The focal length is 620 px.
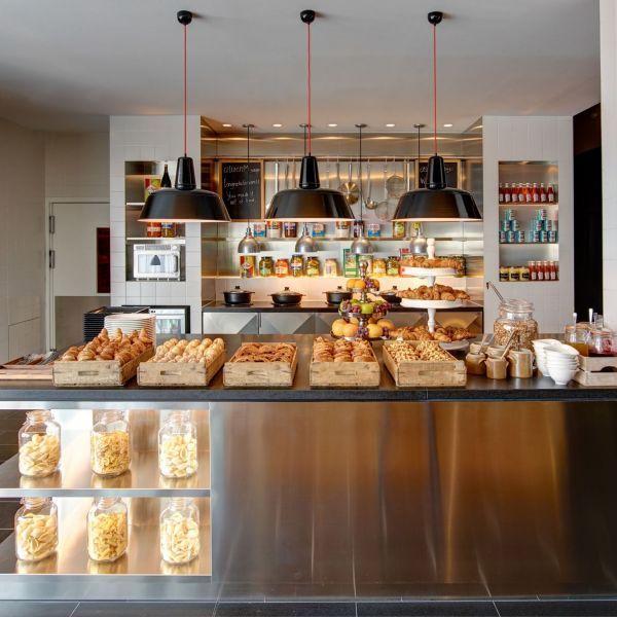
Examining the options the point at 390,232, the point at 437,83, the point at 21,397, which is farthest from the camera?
the point at 390,232

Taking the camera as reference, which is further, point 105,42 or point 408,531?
point 105,42

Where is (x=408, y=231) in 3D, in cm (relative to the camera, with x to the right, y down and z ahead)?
(112, -86, 696)

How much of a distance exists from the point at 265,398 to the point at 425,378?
629 mm

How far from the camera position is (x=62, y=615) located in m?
2.42

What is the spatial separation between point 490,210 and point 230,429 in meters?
4.48

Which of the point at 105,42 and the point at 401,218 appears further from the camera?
the point at 105,42

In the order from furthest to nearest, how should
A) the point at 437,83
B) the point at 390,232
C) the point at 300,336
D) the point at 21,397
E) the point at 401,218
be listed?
1. the point at 390,232
2. the point at 437,83
3. the point at 300,336
4. the point at 401,218
5. the point at 21,397

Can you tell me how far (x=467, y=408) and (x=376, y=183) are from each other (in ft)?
15.8

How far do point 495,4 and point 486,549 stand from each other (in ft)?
9.41

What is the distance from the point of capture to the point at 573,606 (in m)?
2.47

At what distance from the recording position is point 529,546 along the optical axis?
250 centimetres

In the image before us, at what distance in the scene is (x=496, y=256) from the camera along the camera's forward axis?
244 inches

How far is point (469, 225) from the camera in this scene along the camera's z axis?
6.60m

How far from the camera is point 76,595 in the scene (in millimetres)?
2523

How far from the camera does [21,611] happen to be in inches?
96.6

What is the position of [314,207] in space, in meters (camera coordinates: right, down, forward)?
(0.03, -0.46, 2.80)

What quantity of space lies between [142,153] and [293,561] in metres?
4.68

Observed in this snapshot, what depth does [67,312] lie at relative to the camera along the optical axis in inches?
290

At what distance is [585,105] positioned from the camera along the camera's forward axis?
18.7ft

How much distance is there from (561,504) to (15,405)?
7.22 feet

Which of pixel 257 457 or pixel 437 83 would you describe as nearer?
pixel 257 457

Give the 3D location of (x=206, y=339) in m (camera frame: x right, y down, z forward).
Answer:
(-0.49, 0.15, 3.00)
